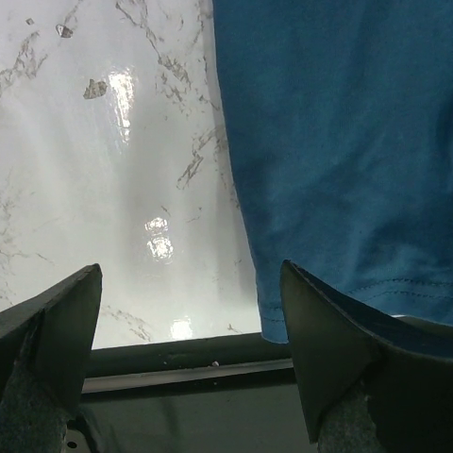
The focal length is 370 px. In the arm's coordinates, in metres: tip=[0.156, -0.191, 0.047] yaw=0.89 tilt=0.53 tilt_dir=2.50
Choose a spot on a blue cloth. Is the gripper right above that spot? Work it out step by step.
Blue cloth: pixel (356, 99)
Where the gripper would land: (191, 237)
Error right in the image ≈ 0.069 m
Error up in the image ≈ 0.066 m
Image right, in the arm's axes = (cos(yaw), sin(yaw)) = (cos(0.89), sin(0.89)) = (0.629, 0.777)
Image up, in the arm's axes = (-sin(yaw), cos(yaw)) = (-0.777, 0.629)
Move = error right × image right + error up × image up = 0.069 × (0.629, 0.777) + 0.066 × (-0.777, 0.629) = (-0.008, 0.095) m
New position = tip + move = (0.156, -0.191) + (-0.008, 0.095) = (0.148, -0.096) m
Length of the move = √((-0.008)² + 0.095²) = 0.095 m
Lined up (within 0.02 m)? 0.095 ≥ 0.02, so no
